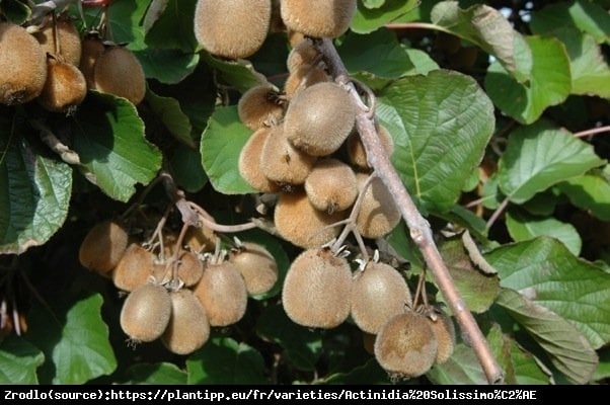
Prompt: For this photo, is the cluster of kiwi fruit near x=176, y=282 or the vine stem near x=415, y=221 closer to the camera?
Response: The vine stem.

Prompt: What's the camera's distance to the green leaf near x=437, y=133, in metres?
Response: 1.021 m.

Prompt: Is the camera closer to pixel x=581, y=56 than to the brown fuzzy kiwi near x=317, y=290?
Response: No.

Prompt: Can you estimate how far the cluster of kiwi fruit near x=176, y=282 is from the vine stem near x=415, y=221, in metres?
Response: 0.249 m.

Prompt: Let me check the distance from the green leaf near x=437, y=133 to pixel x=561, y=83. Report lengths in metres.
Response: 0.191 m.

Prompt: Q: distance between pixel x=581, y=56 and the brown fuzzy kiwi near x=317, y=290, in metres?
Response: 0.508 m.

